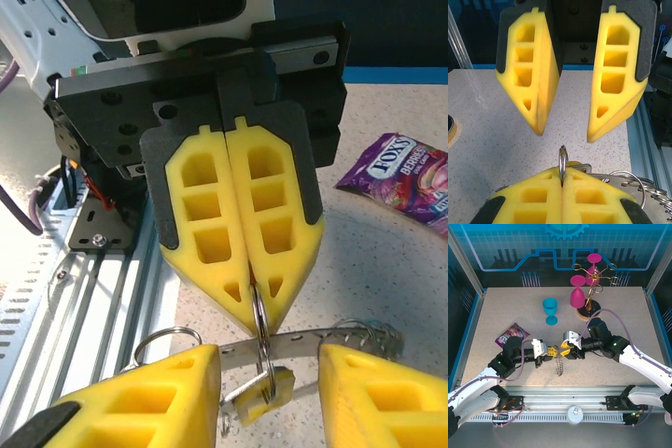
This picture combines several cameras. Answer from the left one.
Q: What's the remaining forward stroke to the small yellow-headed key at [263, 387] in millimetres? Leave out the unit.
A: 9
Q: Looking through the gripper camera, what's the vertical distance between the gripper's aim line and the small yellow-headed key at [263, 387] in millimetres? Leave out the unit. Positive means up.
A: -20
